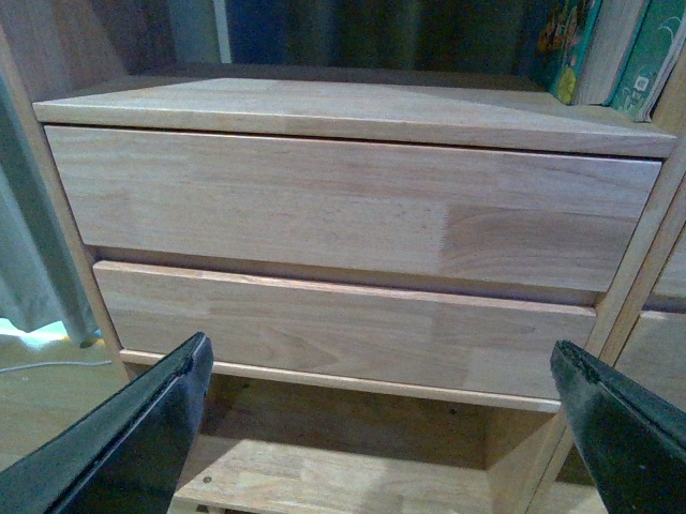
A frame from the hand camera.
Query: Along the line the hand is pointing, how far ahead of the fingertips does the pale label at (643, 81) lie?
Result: About 12.5 inches, forward only.
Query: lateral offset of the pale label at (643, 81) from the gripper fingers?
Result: From here, 9.9 inches right.
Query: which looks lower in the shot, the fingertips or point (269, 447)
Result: Point (269, 447) is lower in the shot.
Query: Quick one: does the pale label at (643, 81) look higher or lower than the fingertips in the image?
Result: The pale label at (643, 81) is higher in the image.
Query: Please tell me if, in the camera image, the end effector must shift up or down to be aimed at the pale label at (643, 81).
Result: Needs to go up.
